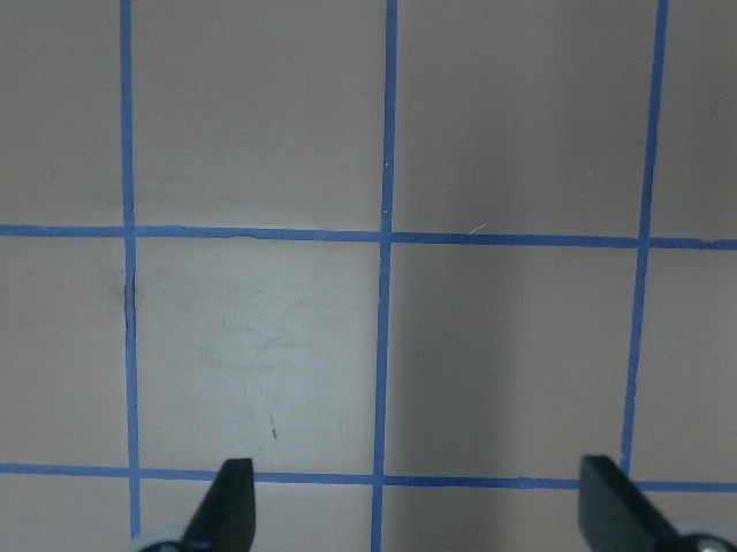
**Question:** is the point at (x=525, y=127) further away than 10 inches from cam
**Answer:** yep

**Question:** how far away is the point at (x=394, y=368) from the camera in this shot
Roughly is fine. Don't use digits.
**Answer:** twenty inches

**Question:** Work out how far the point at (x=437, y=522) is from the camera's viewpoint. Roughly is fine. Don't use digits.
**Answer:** twenty-one inches

